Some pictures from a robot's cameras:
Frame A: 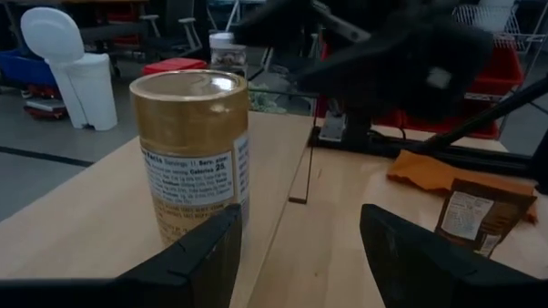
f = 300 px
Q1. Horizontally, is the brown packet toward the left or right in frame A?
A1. right

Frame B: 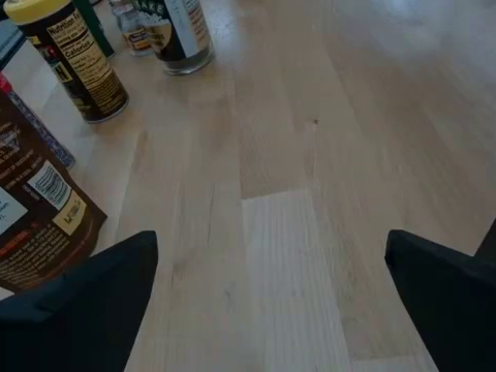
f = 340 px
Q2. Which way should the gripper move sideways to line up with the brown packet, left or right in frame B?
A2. left

